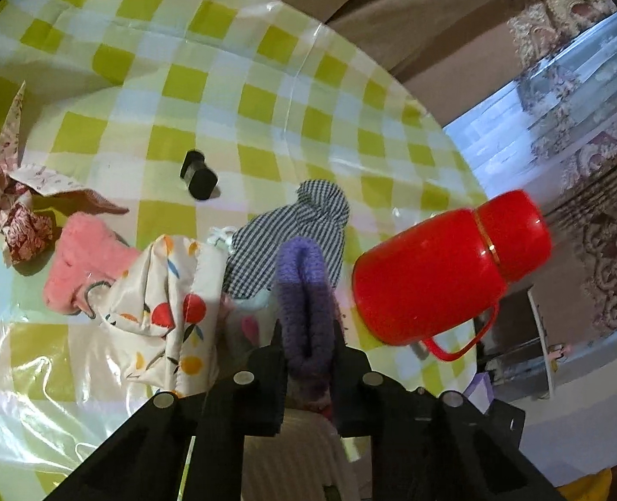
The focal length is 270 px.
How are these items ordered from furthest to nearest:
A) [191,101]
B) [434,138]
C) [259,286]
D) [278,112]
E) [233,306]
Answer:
[434,138]
[278,112]
[191,101]
[259,286]
[233,306]

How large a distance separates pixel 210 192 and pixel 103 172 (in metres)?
0.112

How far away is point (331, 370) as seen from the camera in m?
0.086

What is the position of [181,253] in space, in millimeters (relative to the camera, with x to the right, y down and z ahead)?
(-78, 1, 151)

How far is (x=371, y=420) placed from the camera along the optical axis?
0.209 feet

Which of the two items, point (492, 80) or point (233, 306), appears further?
point (492, 80)

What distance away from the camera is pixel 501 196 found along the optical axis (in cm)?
21.2

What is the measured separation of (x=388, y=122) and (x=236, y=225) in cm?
40.5

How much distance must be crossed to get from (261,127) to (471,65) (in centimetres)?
47.7

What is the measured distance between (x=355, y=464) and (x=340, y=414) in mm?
225

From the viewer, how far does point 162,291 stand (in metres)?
0.136

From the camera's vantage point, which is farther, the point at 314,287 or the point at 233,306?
the point at 233,306

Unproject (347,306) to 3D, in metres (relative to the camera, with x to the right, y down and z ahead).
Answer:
(0.044, 0.063, 0.295)

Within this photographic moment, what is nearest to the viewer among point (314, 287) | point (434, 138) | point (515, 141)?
point (314, 287)

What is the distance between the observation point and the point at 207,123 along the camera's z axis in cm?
29.4

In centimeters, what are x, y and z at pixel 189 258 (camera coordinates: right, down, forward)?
(-7.4, 0.5, 15.5)

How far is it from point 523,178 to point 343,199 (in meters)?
1.269

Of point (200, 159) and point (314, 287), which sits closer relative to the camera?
point (314, 287)

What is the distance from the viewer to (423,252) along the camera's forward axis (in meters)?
0.249

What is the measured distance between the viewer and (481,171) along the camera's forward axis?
1.036 metres

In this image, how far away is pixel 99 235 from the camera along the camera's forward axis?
0.462 feet

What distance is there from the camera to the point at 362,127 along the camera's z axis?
0.455m

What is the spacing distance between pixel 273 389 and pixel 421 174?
1.555 feet
